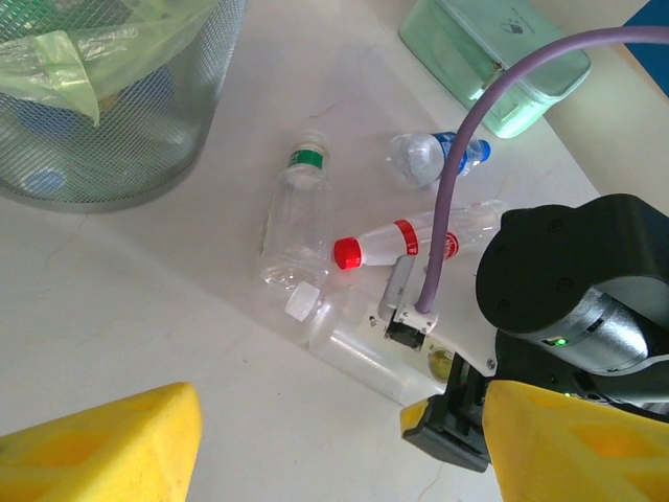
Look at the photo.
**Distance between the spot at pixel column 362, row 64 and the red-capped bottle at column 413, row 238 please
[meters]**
0.302 m or so.

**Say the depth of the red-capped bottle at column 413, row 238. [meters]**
0.405 m, roughly.

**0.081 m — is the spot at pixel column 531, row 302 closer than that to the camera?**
no

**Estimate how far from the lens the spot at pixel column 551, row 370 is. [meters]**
That's 0.223 m.

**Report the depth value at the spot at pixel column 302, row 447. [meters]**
Estimated at 0.323 m.

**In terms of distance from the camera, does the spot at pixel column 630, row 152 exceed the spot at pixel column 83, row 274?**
yes

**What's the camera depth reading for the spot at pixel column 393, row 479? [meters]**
It's roughly 0.339 m from the lens.

